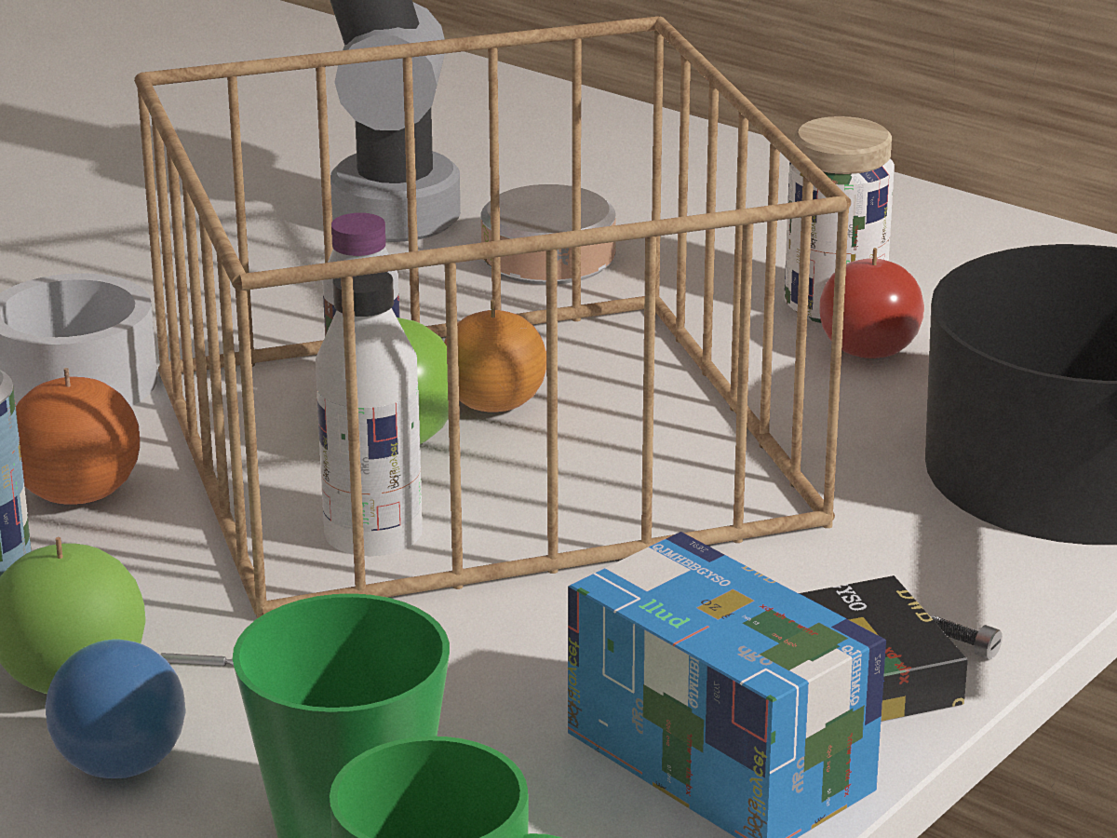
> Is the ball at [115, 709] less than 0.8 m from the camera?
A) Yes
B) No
B) No
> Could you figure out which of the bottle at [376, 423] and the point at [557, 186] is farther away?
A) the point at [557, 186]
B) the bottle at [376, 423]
A) the point at [557, 186]
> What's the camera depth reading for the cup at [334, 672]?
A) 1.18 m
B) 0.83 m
A) 1.18 m
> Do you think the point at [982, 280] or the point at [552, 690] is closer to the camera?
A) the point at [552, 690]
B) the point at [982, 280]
A) the point at [552, 690]
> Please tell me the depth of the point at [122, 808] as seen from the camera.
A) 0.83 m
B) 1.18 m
B) 1.18 m
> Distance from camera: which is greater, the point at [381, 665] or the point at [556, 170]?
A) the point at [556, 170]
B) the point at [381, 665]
A) the point at [556, 170]
